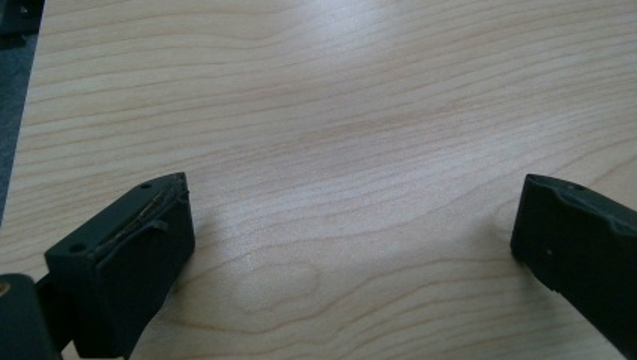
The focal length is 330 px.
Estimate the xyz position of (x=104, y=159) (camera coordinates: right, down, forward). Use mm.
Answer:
(-73, -7, 110)

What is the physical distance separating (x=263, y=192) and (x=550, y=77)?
0.374 feet

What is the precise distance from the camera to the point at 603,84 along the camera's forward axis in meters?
0.119

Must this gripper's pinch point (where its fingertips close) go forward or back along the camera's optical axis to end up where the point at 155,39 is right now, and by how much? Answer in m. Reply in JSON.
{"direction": "forward", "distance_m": 0.020}

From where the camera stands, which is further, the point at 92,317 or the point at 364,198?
the point at 364,198

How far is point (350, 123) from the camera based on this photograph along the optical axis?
0.374 ft

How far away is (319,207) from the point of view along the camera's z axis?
10.2 cm

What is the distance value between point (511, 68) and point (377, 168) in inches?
2.69

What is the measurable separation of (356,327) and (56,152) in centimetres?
11.4

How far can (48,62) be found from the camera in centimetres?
12.8

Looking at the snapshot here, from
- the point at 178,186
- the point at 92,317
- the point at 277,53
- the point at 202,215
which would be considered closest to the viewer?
the point at 92,317

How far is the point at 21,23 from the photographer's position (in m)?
1.025

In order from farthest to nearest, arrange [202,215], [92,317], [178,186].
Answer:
[202,215]
[178,186]
[92,317]

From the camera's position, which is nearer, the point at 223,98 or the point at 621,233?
the point at 621,233

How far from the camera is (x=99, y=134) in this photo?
0.114 meters

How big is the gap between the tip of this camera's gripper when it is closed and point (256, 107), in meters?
0.043

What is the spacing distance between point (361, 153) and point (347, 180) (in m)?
0.011

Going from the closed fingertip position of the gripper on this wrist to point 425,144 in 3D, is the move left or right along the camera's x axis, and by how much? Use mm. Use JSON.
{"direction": "right", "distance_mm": 26}

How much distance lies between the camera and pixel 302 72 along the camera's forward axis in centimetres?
12.3

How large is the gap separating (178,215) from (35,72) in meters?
0.103

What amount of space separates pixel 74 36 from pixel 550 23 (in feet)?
0.641

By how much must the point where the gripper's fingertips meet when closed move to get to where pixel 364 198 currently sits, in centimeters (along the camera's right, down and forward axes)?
(0.4, 0.4, -0.9)

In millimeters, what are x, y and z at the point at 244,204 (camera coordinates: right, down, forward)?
(-23, 8, 102)

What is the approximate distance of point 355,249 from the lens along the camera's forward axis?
9.6cm

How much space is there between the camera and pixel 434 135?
11.2 cm

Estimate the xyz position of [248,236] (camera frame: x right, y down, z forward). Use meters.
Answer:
(-0.021, 0.017, 0.098)

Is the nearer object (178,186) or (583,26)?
(178,186)
